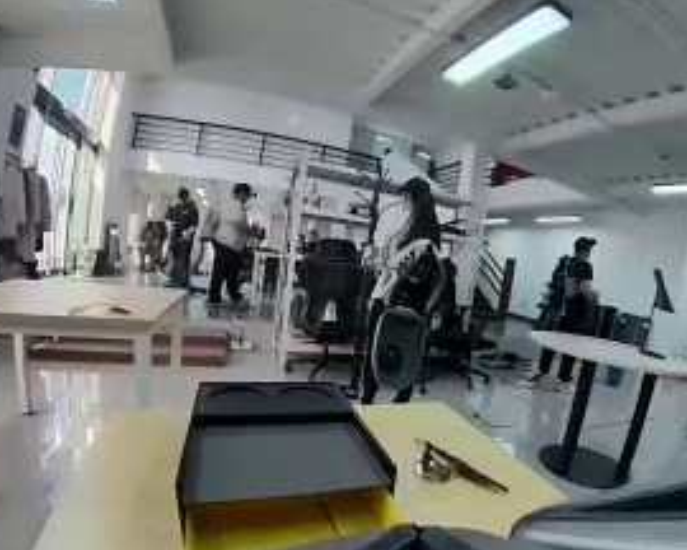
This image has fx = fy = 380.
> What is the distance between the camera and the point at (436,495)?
76.7cm
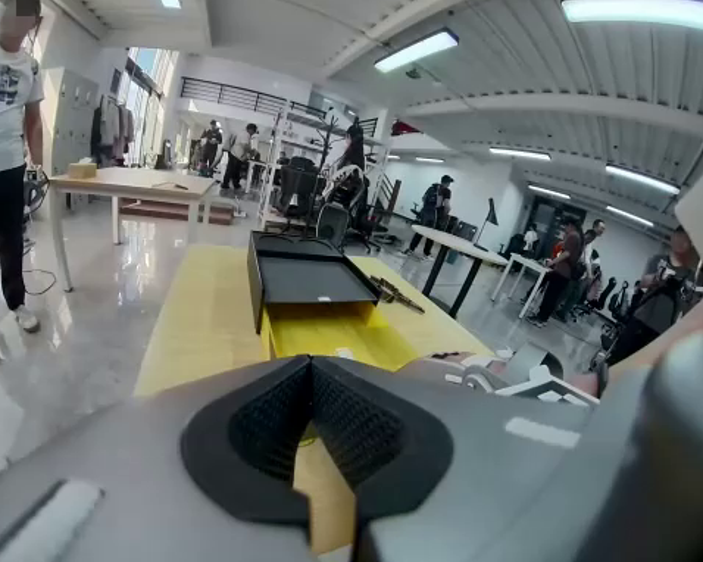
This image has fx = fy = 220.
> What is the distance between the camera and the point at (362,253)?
630.9cm
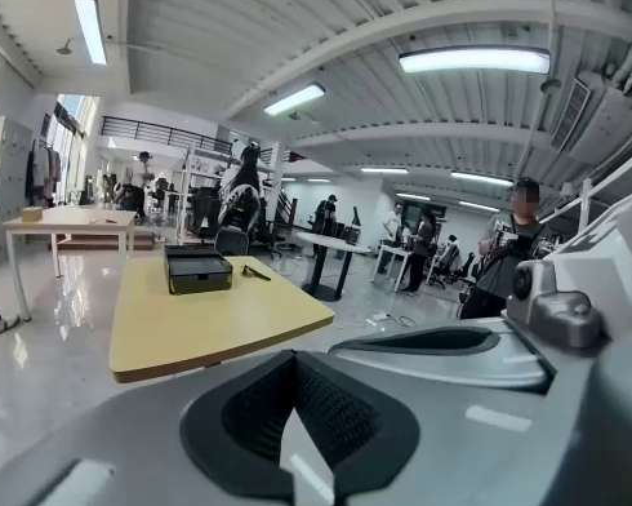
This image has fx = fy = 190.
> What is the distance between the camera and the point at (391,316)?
458.5cm
